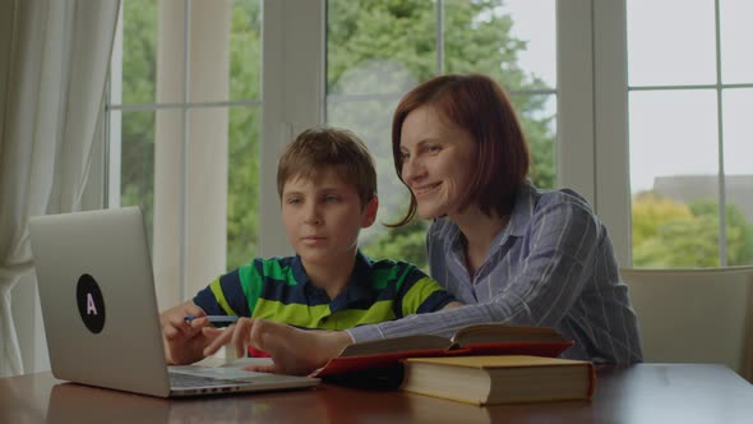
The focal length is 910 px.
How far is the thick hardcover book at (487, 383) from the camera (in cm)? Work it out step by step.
Endpoints: (402, 381), (595, 379)
True size ≈ 21.7 cm
Apparent size = √((595 − 402)² + (381 − 379)²) = 193 px
Distance = focal length × true size / apparent size = 910 × 21.7 / 193 = 102.3 cm
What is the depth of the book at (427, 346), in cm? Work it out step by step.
Endpoints: (318, 369), (569, 346)
True size ≈ 32.4 cm
Apparent size = √((569 − 318)² + (369 − 346)²) = 252 px
Distance = focal length × true size / apparent size = 910 × 32.4 / 252 = 117.0 cm
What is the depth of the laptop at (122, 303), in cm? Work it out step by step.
Endpoints: (59, 379), (316, 379)
True size ≈ 32.3 cm
Apparent size = 316 − 59 = 257 px
Distance = focal length × true size / apparent size = 910 × 32.3 / 257 = 114.4 cm
